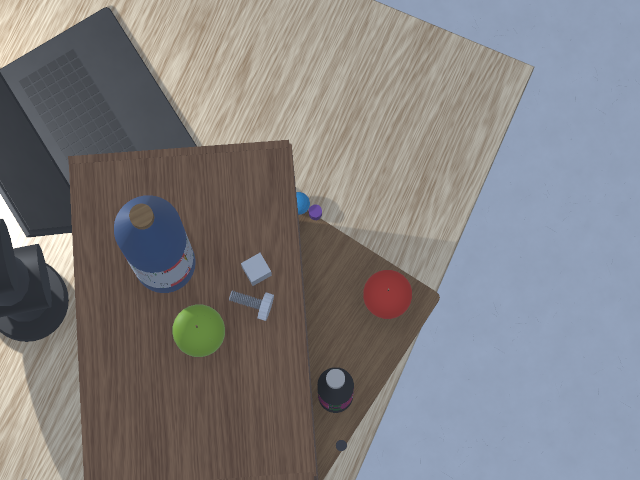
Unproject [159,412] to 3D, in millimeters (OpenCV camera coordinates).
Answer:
(-225, 241, 2472)

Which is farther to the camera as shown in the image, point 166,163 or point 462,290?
point 462,290

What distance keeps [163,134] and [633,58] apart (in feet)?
4.060

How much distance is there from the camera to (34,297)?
9.302 ft

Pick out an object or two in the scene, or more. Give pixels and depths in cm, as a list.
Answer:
- laptop (75,115): 311.0 cm
- bolt (254,303): 247.8 cm

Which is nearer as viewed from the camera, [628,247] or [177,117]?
[177,117]

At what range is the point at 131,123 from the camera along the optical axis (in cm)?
310.7

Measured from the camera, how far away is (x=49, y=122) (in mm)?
3109

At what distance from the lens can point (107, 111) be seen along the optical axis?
10.211ft

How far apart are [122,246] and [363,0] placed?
1.043m

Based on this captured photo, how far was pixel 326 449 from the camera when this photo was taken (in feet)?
9.841

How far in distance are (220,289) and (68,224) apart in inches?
22.74

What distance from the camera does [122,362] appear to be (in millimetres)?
2487

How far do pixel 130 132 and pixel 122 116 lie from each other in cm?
3.3

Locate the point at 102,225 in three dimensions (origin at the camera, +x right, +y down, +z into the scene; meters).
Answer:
(-0.311, -0.021, 2.527)

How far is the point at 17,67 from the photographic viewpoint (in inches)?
123.23

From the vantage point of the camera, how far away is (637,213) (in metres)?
3.785

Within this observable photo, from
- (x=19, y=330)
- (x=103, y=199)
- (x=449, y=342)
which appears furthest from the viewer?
(x=449, y=342)
